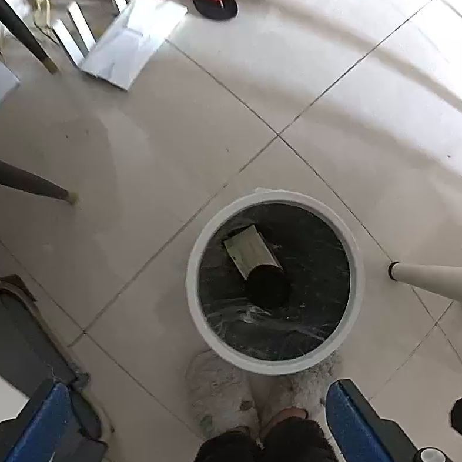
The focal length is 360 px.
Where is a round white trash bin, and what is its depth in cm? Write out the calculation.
Position in the image: (324, 245)
Endpoints: (233, 364), (315, 200)
Apparent size = √((315 - 233)² + (364 - 200)²) = 183 px
Physical size ≈ 23.3 cm
Distance from the camera = focal length · physical size / apparent size = 360 · 23.3 / 183 = 45.8 cm
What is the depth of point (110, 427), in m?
0.696
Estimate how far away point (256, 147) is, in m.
0.679
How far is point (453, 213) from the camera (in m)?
0.691
